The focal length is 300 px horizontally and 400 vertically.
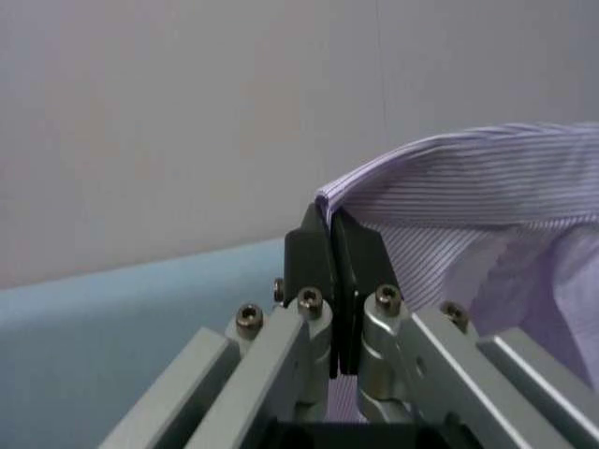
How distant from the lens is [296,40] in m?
0.619

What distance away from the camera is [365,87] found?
625 millimetres

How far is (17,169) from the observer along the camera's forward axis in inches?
28.62

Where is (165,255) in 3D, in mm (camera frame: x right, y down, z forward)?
(-329, 56, 759)

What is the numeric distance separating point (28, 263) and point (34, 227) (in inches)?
3.48

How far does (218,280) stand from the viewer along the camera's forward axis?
0.609m

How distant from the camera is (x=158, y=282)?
641mm

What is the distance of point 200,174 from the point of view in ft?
2.291

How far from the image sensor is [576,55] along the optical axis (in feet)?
1.870

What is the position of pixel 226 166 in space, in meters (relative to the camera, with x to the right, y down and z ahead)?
(-0.157, -0.102, 0.688)

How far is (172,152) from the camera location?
2.276 feet

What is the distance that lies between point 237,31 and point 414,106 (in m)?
0.383

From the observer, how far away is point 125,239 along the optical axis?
2.480 feet

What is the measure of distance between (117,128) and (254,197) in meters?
0.336

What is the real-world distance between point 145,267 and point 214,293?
0.699 ft

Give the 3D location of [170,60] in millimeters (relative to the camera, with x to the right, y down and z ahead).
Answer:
(-271, -268, 651)

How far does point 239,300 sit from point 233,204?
0.183m

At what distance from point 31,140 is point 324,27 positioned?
71.1 cm
